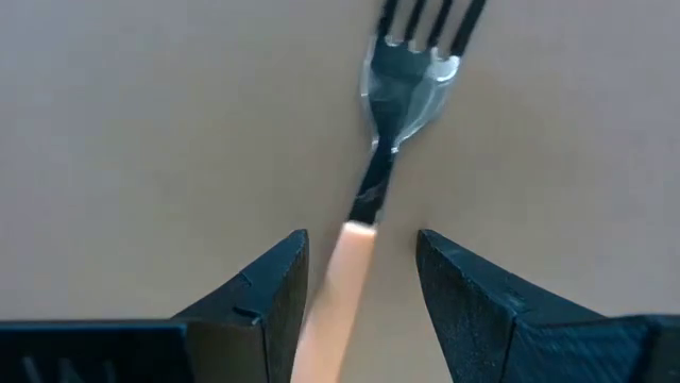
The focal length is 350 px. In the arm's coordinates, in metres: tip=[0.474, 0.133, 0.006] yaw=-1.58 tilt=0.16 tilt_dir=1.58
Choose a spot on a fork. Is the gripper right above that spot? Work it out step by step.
Fork: pixel (407, 76)
Where the gripper would land: (374, 230)
Offset right in the picture ≈ 0.009 m
Offset up in the picture ≈ 0.051 m
Picture right, in the arm's axes = (cos(yaw), sin(yaw)) = (cos(-1.58), sin(-1.58)) = (-0.009, -1.000)
Picture up, in the arm's axes = (-sin(yaw), cos(yaw)) = (1.000, -0.009)
Move = offset right × picture right + offset up × picture up = 0.009 × (-0.009, -1.000) + 0.051 × (1.000, -0.009) = (0.051, -0.009) m
Goal = tip + move = (0.474, 0.133) + (0.051, -0.009) = (0.525, 0.124) m
Distance to move = √(0.051² + (-0.009)²) = 0.052 m
Lined up (within 0.02 m)? 0.052 ≥ 0.02, so no
